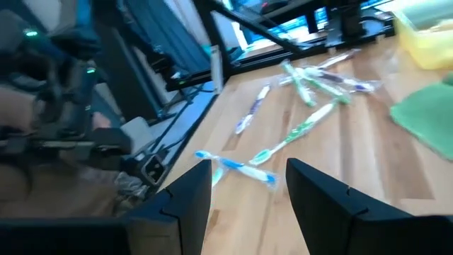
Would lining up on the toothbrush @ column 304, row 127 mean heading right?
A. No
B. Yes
B. Yes
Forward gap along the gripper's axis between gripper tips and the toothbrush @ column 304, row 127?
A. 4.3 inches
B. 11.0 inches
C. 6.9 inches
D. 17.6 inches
B. 11.0 inches
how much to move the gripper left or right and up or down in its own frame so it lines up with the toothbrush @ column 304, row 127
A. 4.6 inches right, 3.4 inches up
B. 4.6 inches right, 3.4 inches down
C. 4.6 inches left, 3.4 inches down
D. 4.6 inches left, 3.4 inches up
B. 4.6 inches right, 3.4 inches down
